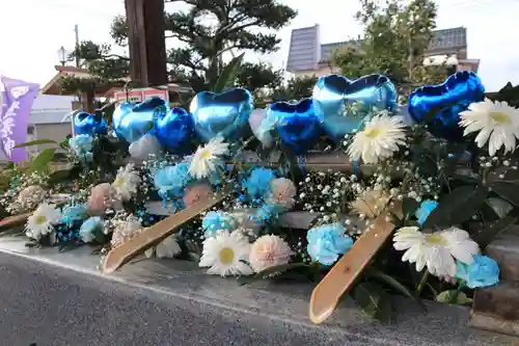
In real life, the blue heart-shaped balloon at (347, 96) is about 13 centimeters long.
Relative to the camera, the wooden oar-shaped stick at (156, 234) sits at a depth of 115 centimeters.
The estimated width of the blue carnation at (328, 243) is 6 centimeters.
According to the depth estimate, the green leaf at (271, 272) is 104 centimeters from the camera.
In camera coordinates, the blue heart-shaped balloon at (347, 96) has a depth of 107 centimeters.
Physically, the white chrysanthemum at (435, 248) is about 11 centimeters in length.
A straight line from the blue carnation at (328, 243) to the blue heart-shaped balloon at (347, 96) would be 23 centimeters long.
